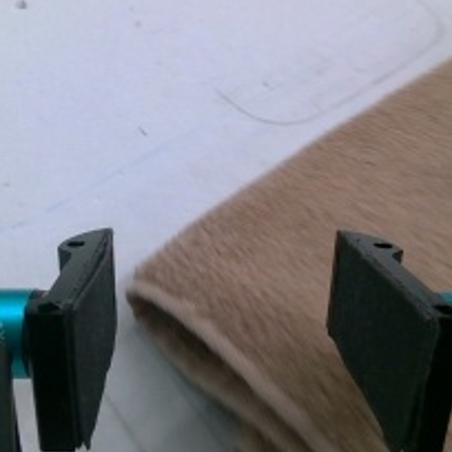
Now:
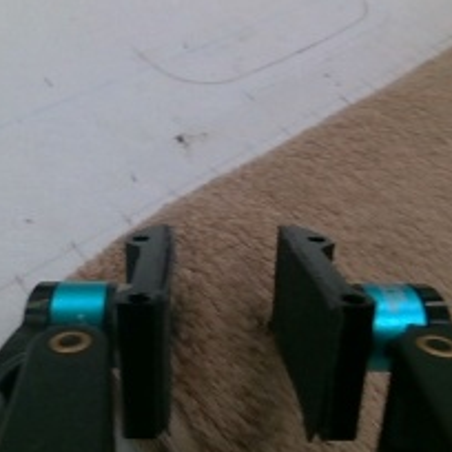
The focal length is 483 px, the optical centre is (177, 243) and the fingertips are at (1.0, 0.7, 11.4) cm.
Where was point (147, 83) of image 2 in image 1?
[233, 126]
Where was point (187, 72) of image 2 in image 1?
[269, 112]
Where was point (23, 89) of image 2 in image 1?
[121, 140]
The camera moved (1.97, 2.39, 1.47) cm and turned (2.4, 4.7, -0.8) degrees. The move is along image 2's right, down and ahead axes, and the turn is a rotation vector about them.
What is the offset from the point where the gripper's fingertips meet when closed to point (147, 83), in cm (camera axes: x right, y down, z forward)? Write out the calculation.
Same point in image 1: (233, 126)
Lens distortion: small
With the camera's turn undone = (233, 126) rotated by (-2.4, -4.7, 0.8) degrees = (194, 148)
Shift in y = 148 - 83 = 65 px
Pixels from centre = 148 - 243 = -95 px
Depth = (focal length * move down - pixels from centre * move ahead) / shift = (483 * 2.39 - (-95) * 1.47) / 65 = (1154.37 - (-139.65)) / 65 = 1294.02 / 65 = 19.9 cm
Right of the camera = (x - centre x) * depth / focal length = (147 - 177) * 19.9 / 483 = -1.2 cm
Down from the camera = (y - centre y) * depth / focal length = (83 - 243) * 19.9 / 483 = -6.6 cm
From the fingertips = (right, down, depth) - fingertips = (-1.2, -6.6, 19.9) - (1.0, 0.7, 11.4) = (-2.2, -7.3, 8.5) cm
Would closing now pinch that exact spot? no
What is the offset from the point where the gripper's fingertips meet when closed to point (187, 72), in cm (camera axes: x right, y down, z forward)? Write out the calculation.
Same point in image 1: (269, 112)
Lens distortion: small
With the camera's turn undone = (269, 112) rotated by (-2.4, -4.7, 0.8) degrees = (229, 136)
Shift in y = 136 - 72 = 64 px
Pixels from centre = 136 - 243 = -107 px
Depth = (focal length * move down - pixels from centre * move ahead) / shift = (483 * 2.39 - (-107) * 1.47) / 64 = (1154.37 - (-157.29)) / 64 = 1311.66 / 64 = 20.5 cm
Right of the camera = (x - centre x) * depth / focal length = (187 - 177) * 20.5 / 483 = 0.4 cm
Down from the camera = (y - centre y) * depth / focal length = (72 - 243) * 20.5 / 483 = -7.3 cm
From the fingertips = (right, down, depth) - fingertips = (0.4, -7.3, 20.5) - (1.0, 0.7, 11.4) = (-0.6, -8.0, 9.1) cm
Would closing now pinch that exact spot? no
